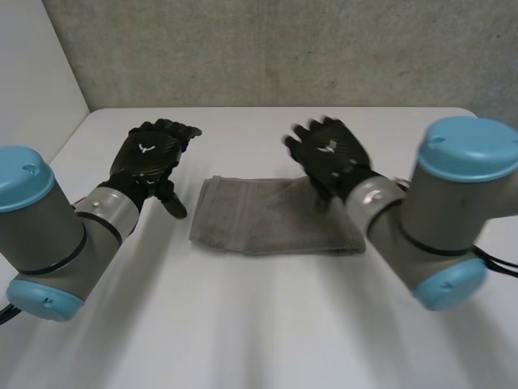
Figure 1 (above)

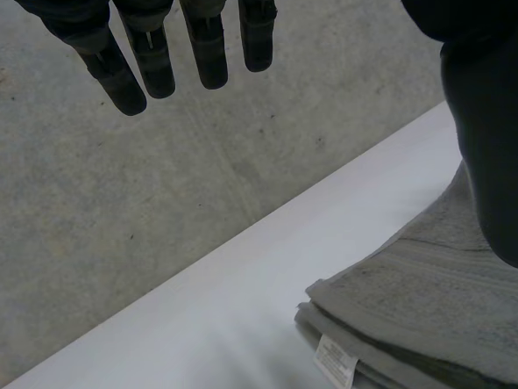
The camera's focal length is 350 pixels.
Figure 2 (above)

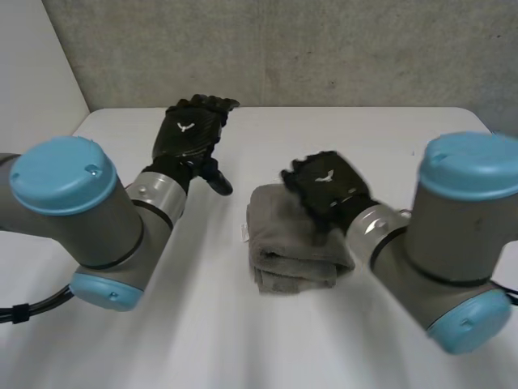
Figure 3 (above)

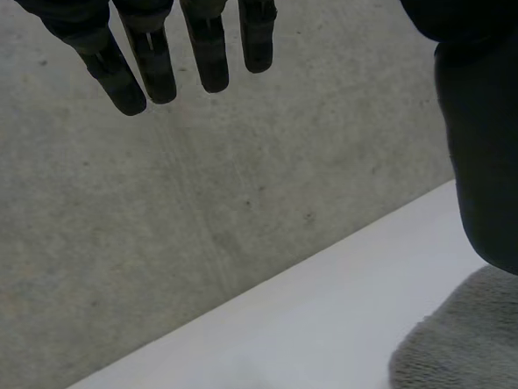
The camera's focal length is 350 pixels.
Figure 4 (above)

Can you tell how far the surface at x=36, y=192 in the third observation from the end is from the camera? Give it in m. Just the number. 0.545
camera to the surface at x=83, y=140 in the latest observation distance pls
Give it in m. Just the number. 0.569
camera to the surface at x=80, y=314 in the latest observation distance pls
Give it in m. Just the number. 0.549
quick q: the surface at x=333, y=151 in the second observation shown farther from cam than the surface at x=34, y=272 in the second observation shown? Yep
